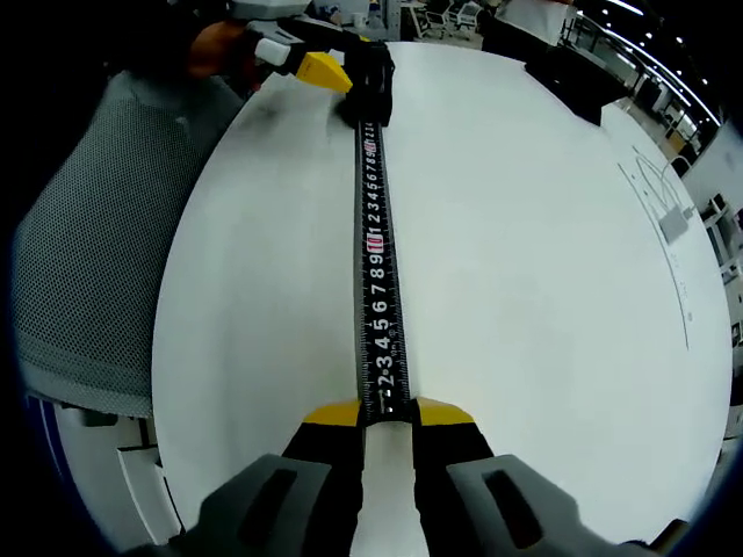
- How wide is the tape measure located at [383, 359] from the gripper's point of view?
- 0.9 in
